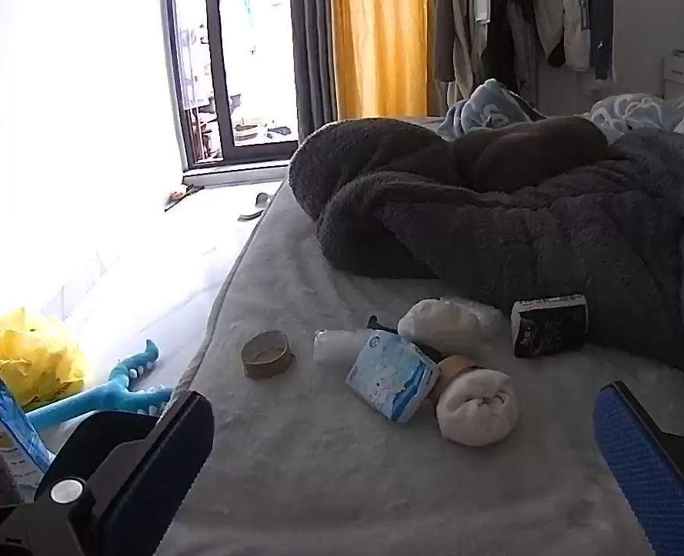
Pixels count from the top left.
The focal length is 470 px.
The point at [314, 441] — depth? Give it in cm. 34.9
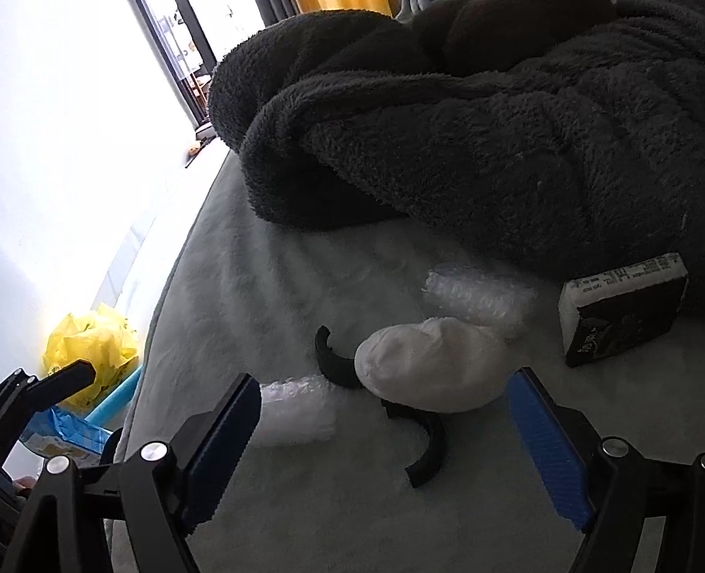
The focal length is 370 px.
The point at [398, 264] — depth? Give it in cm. 27.6
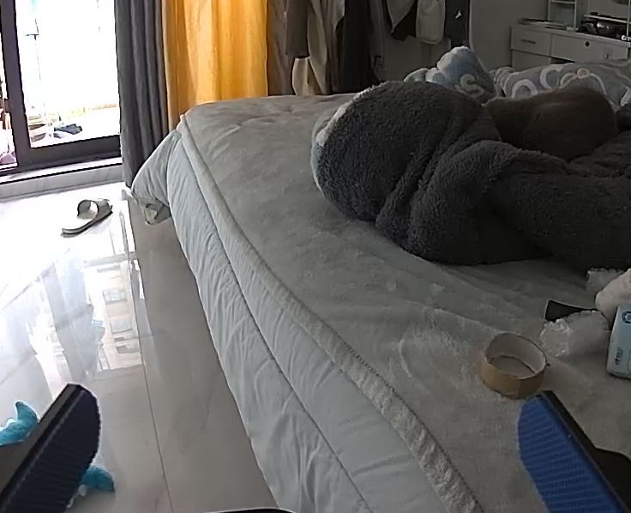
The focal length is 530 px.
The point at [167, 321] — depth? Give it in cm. 121.8
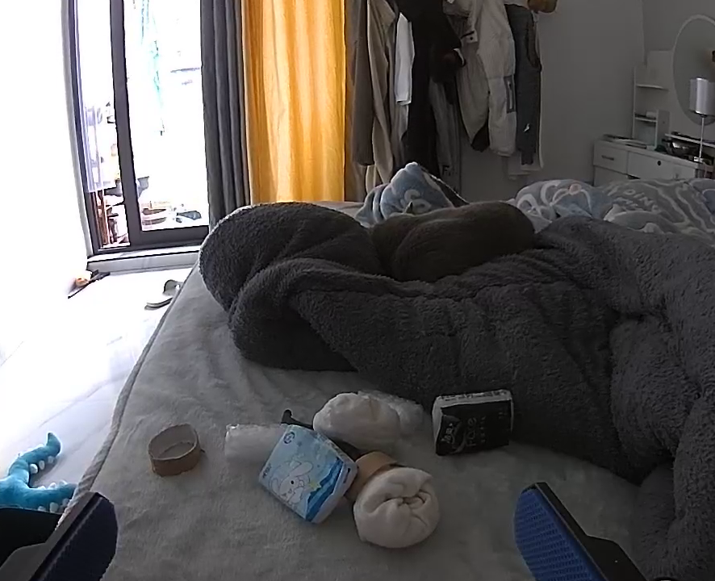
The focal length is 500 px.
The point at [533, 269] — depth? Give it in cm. 58.2
